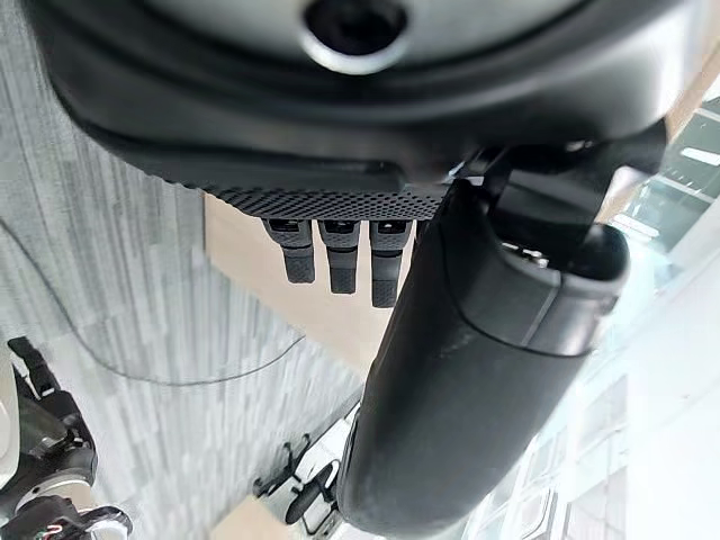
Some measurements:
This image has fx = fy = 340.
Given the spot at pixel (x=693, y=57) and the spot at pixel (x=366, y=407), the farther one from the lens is the spot at pixel (x=366, y=407).
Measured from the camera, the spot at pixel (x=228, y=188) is 0.070m away.
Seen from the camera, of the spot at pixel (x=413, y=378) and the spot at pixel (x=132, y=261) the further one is the spot at pixel (x=132, y=261).
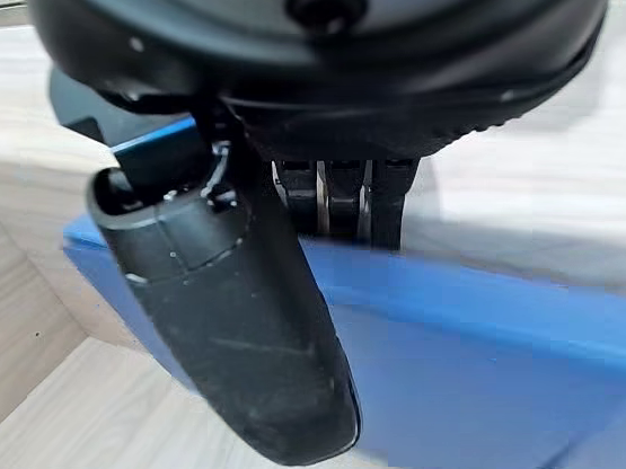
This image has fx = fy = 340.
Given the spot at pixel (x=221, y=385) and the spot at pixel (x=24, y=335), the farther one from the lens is the spot at pixel (x=24, y=335).
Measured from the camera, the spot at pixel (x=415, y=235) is 0.149m away.
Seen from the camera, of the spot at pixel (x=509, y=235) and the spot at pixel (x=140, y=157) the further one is the spot at pixel (x=509, y=235).
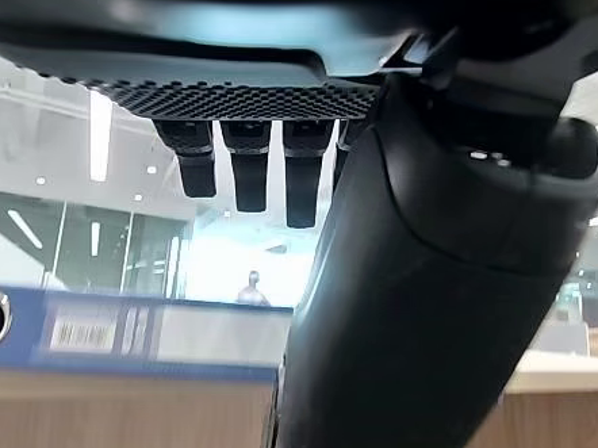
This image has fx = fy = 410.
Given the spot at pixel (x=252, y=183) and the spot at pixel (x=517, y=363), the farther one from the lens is the spot at pixel (x=252, y=183).
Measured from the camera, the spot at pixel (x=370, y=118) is 0.066m away.
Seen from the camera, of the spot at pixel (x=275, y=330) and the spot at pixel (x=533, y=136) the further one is the spot at pixel (x=275, y=330).
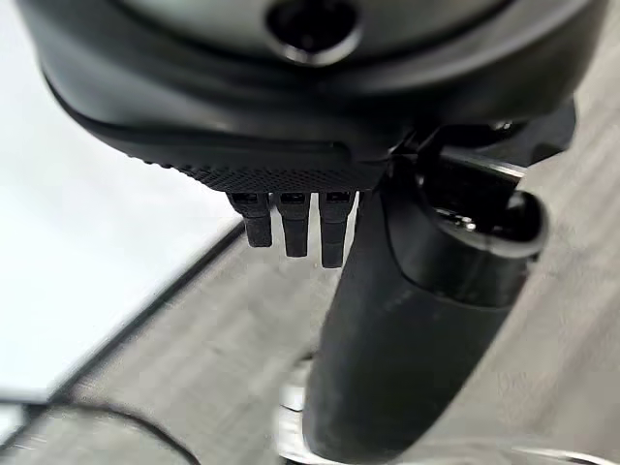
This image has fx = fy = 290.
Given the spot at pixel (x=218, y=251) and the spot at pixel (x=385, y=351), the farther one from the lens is the spot at pixel (x=218, y=251).
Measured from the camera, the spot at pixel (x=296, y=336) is 0.581m away.
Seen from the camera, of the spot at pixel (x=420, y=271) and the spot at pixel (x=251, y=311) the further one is the spot at pixel (x=251, y=311).
